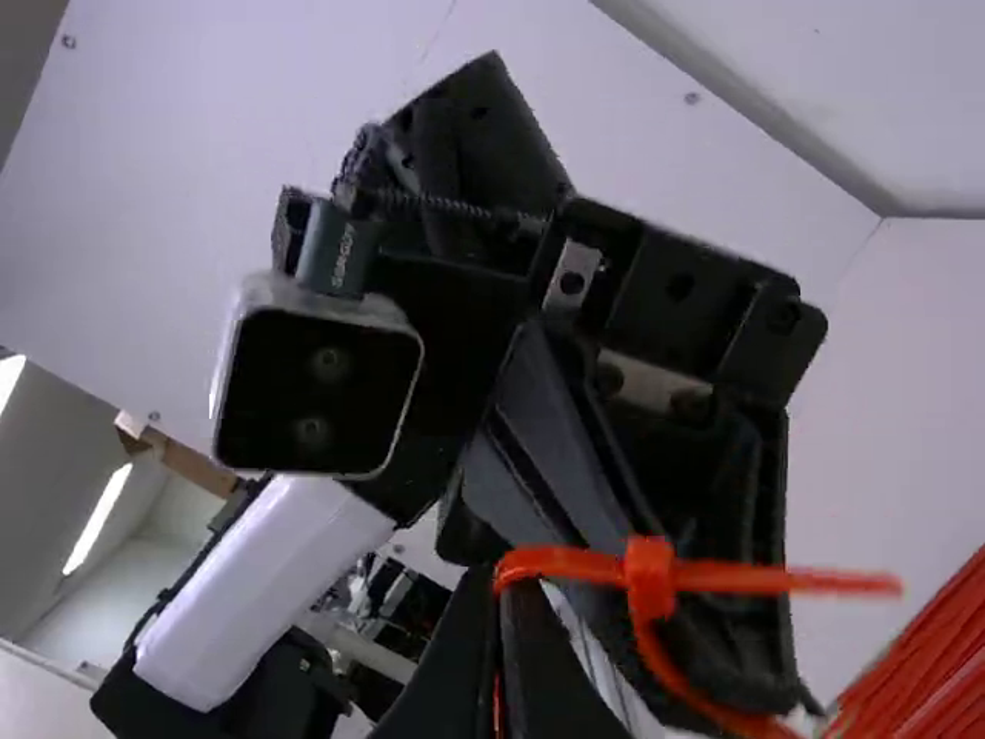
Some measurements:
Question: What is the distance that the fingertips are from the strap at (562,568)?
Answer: My estimate: 0.012 m.

